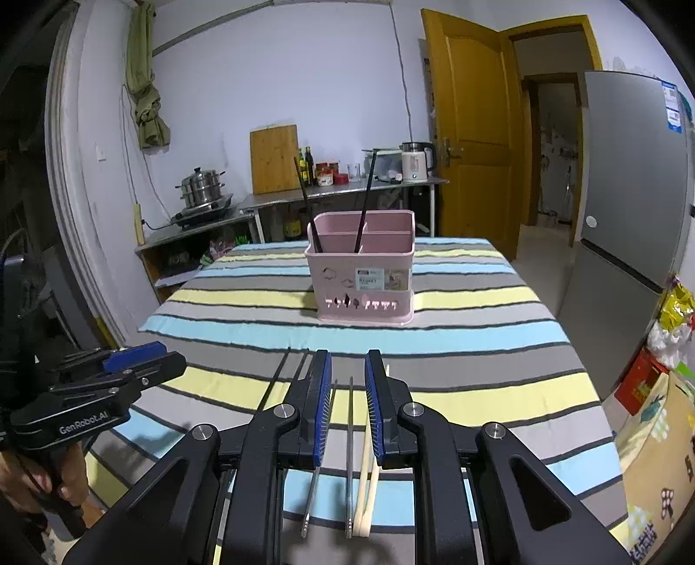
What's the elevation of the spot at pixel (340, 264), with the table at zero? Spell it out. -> nine centimetres
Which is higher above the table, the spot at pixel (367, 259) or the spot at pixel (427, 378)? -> the spot at pixel (367, 259)
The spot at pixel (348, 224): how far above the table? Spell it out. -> eleven centimetres
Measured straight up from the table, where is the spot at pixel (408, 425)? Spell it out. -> sixteen centimetres
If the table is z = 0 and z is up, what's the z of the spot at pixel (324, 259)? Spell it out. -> ten centimetres
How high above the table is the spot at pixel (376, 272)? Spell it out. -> eight centimetres
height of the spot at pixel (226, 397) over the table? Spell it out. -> zero centimetres
